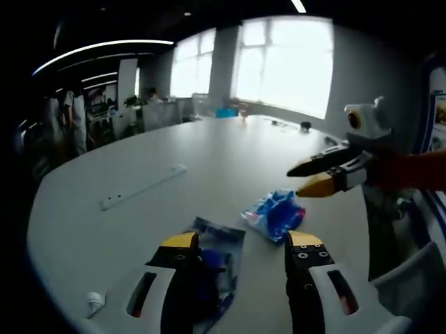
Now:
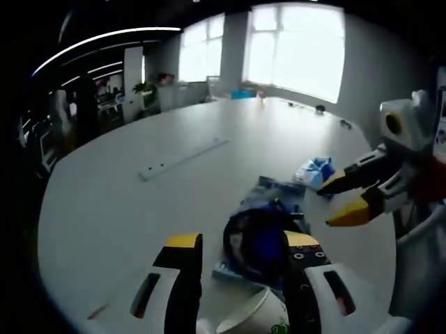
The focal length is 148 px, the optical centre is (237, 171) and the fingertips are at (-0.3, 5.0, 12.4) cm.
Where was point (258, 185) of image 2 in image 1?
[192, 227]
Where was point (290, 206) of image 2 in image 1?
[221, 255]
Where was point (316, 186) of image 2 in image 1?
[262, 229]
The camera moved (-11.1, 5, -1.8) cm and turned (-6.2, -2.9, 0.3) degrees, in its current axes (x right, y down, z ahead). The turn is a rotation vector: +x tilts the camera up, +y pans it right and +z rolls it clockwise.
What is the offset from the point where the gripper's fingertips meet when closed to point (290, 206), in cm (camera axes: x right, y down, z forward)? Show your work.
Same point in image 1: (221, 255)
Lens distortion: too large to triangulate
Depth by eye ≈ 25.2 cm
Right of the camera ≈ 9.7 cm
Down from the camera ≈ 6.4 cm
Offset = (right, down, depth) - fingertips = (9.7, 6.4, 25.2) - (-0.3, 5.0, 12.4) = (10.0, 1.4, 12.8) cm
Between the fingers? no
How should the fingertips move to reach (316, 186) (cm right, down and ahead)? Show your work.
Same point in image 1: (262, 229)
Lens distortion: too large to triangulate
Depth by eye ≈ 29.1 cm
Right of the camera ≈ 17.3 cm
Down from the camera ≈ 3.3 cm
Offset = (right, down, depth) - fingertips = (17.3, 3.3, 29.1) - (-0.3, 5.0, 12.4) = (17.6, -1.7, 16.7) cm
Between the fingers? no
